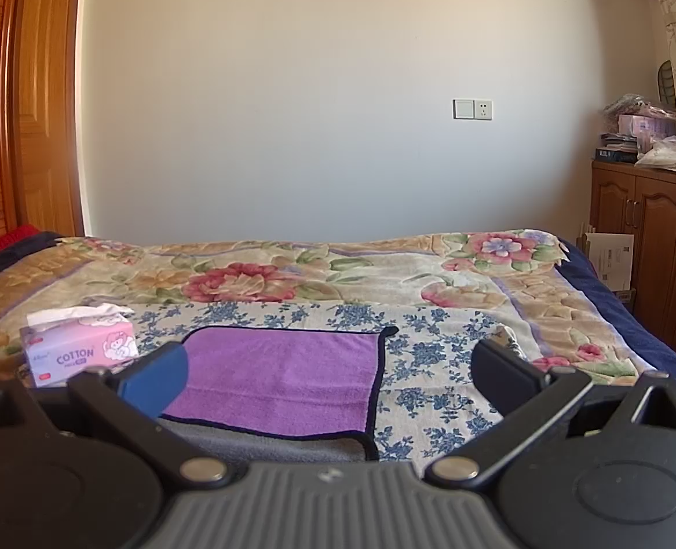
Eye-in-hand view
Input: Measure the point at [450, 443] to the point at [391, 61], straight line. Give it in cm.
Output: About 152.8 cm.
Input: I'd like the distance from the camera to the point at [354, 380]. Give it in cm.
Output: About 44.6 cm.
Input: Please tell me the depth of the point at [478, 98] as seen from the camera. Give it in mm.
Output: About 1522 mm.
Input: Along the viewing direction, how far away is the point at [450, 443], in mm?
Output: About 341 mm.
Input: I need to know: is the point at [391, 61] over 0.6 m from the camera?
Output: Yes.
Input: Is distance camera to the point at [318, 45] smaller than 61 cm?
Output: No.
